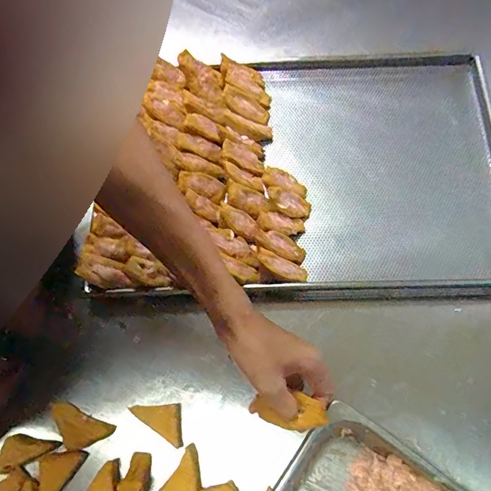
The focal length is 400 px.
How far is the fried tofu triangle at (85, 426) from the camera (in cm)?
51.9
